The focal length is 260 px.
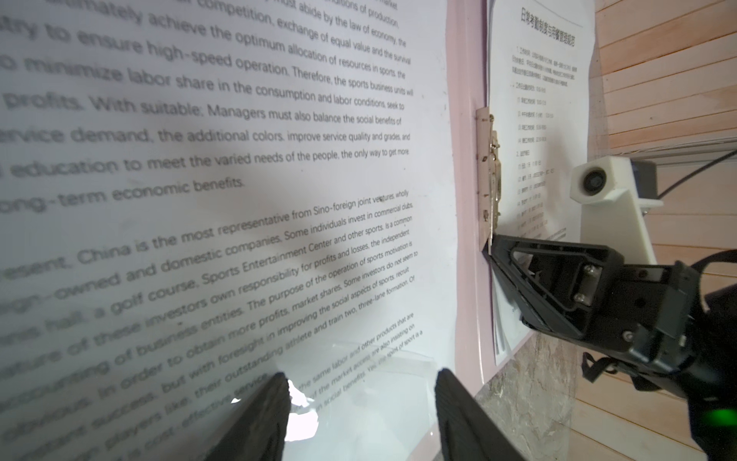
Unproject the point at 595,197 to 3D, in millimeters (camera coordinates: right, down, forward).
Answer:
(186, -30, 205)

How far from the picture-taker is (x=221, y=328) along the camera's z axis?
81mm

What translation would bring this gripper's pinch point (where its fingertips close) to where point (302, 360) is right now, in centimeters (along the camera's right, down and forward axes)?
(-2.2, -0.6, 0.6)

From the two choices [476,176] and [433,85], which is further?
[476,176]

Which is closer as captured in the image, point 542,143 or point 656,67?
point 542,143

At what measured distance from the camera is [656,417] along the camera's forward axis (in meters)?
0.524

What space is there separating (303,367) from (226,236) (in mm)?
55

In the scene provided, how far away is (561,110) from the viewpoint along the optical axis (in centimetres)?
26.3

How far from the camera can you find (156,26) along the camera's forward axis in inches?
2.62

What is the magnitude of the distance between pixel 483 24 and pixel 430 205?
0.122 meters

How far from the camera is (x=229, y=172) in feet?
0.261

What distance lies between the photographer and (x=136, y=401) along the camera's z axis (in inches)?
2.71

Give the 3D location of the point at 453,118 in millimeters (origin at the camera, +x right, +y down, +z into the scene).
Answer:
(55, -66, 153)

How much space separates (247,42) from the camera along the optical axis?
80 mm

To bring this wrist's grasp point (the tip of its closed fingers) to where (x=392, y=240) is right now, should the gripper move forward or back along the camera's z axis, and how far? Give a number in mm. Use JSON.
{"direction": "forward", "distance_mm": 34}

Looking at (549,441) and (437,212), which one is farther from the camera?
(549,441)

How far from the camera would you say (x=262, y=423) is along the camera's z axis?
0.071 metres

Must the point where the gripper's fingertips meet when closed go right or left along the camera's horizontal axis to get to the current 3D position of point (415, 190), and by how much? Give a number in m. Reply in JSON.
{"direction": "right", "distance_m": 0.029}

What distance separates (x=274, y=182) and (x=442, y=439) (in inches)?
3.90

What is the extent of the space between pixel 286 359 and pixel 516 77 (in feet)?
0.788

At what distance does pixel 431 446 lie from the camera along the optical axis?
166 millimetres

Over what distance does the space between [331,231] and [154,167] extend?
0.059m

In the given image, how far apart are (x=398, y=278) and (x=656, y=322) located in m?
0.163

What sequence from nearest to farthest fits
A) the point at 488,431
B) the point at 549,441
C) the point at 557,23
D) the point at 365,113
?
the point at 488,431 → the point at 365,113 → the point at 557,23 → the point at 549,441

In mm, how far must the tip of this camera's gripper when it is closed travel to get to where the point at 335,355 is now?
20

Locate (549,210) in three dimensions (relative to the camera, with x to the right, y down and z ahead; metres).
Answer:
(0.195, -0.026, 0.267)

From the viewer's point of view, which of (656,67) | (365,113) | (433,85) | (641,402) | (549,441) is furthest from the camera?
(641,402)
